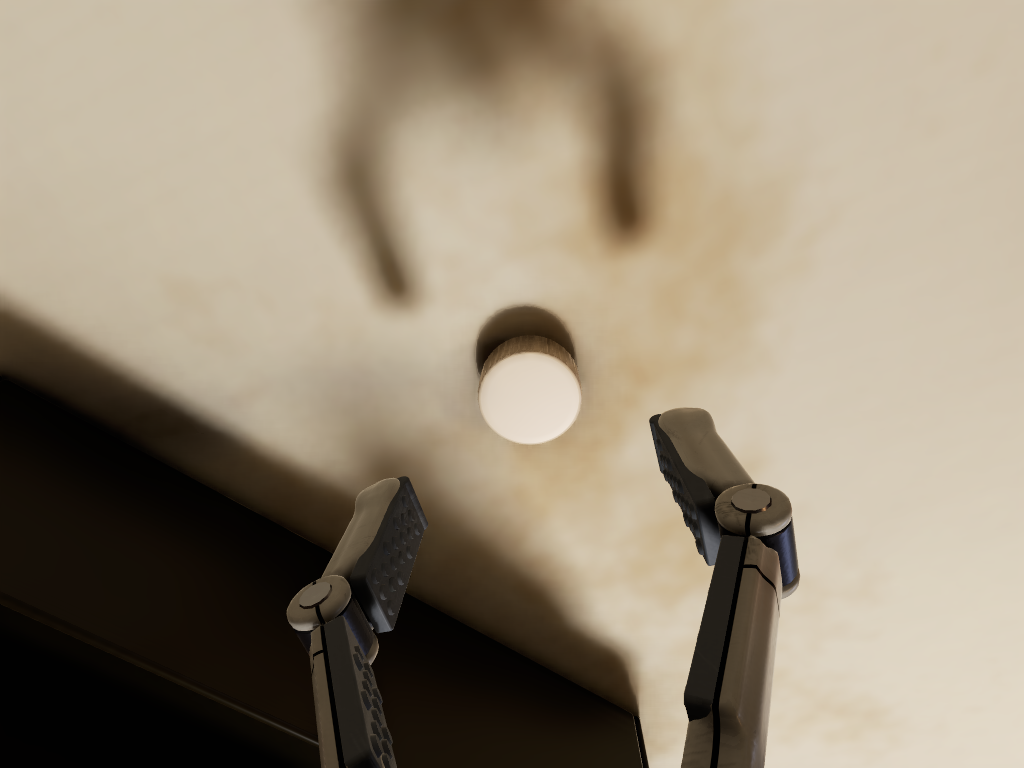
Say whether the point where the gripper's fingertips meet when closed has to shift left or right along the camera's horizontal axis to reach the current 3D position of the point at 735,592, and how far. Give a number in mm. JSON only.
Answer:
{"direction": "right", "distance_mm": 27}

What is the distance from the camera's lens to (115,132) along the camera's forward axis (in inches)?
6.49

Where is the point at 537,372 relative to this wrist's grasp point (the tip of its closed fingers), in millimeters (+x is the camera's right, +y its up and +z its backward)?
(3, 30, -47)

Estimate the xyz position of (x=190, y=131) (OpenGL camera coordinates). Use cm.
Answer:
(-9.6, 7.5, -16.4)

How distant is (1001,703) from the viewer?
0.248 meters

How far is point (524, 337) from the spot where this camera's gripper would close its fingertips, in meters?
0.072

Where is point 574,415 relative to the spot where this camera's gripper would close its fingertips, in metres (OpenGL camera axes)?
(0.015, 0.016, -0.053)

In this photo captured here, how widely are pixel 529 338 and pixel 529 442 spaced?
1.37 inches

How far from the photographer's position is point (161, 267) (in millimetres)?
181

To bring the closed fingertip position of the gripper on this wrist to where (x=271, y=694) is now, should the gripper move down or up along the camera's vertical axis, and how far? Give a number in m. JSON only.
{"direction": "down", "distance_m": 0.068}

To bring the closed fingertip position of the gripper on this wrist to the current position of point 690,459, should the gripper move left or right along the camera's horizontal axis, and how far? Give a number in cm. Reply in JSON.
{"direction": "right", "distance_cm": 3.0}

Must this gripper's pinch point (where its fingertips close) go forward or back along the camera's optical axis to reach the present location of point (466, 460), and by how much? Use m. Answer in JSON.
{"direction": "forward", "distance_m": 0.080}

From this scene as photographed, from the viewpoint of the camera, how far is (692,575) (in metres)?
0.225

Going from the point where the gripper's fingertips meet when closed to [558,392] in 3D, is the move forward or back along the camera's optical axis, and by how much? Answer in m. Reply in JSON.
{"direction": "forward", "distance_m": 0.050}

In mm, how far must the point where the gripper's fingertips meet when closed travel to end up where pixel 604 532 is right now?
101

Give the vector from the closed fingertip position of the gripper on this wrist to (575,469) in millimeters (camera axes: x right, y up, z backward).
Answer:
(19, -6, -80)

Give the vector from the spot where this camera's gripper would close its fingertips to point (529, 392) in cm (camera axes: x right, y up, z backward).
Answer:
(0.1, 2.3, -5.0)

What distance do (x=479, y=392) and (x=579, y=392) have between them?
32 millimetres

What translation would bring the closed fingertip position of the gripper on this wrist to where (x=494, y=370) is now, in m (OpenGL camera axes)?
(-0.010, 0.030, -0.048)

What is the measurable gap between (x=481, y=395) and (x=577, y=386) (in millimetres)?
31
